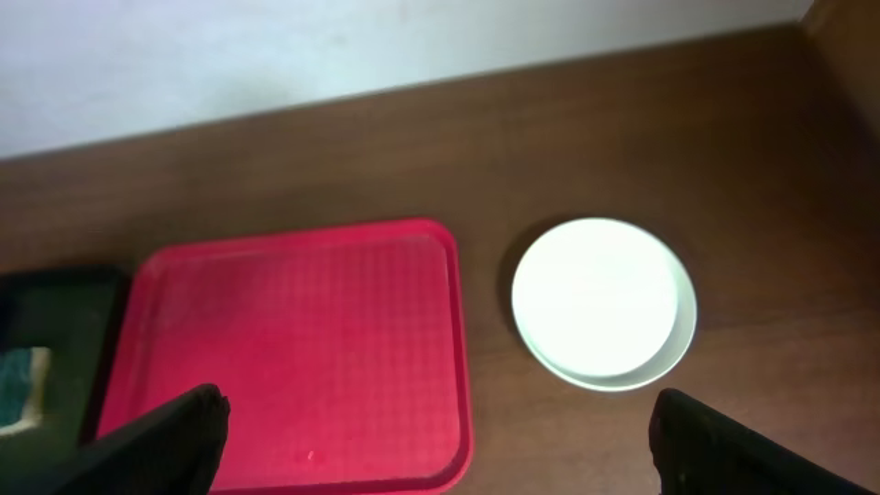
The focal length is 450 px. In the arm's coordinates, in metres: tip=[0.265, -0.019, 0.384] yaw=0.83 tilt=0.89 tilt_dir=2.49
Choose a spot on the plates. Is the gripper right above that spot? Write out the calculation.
Plates: pixel (604, 301)
Going straight down, the gripper lands at: (479, 453)
Offset right in the image ≈ 0.143 m
Offset up in the image ≈ 0.152 m
Image right, in the arm's axes = (cos(yaw), sin(yaw)) = (cos(0.83), sin(0.83)) = (0.675, 0.738)
Image up, in the arm's axes = (-sin(yaw), cos(yaw)) = (-0.738, 0.675)
Move = offset right · image right + offset up · image up = 0.143 · (0.675, 0.738) + 0.152 · (-0.738, 0.675) = (-0.016, 0.208) m
Goal = tip + move = (0.265, -0.019) + (-0.016, 0.208) = (0.249, 0.189) m
Length of the move = √((-0.016)² + 0.208²) = 0.209 m
Lined up (within 0.02 m)? 0.209 ≥ 0.02, so no
